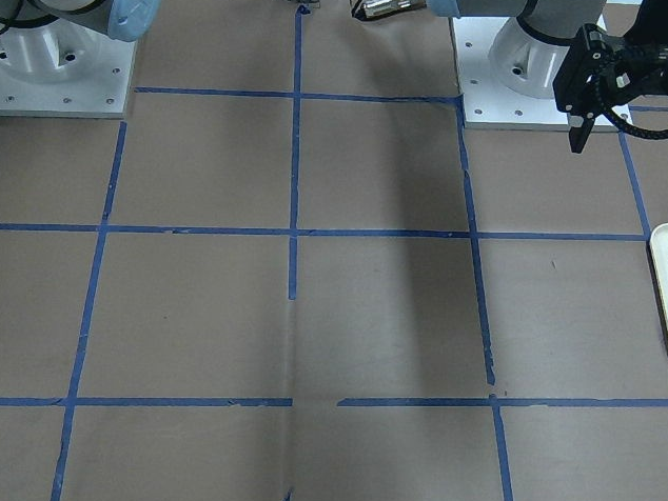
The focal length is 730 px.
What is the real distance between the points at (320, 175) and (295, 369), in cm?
29.7
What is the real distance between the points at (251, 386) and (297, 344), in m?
0.077
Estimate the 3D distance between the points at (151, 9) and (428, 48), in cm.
43.0
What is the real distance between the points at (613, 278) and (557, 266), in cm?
7.3
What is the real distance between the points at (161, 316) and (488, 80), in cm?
59.6
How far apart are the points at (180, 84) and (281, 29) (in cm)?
18.9
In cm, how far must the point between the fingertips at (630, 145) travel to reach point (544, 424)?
38.0
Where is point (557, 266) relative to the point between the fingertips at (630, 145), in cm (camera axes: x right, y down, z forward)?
4.8, 8.3, 37.2
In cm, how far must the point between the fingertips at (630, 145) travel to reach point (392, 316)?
39.6
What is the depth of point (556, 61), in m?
1.048
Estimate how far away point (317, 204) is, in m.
0.991
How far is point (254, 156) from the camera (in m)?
1.029
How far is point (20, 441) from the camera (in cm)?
81.2
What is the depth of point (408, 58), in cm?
113.7
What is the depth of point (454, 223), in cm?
98.8
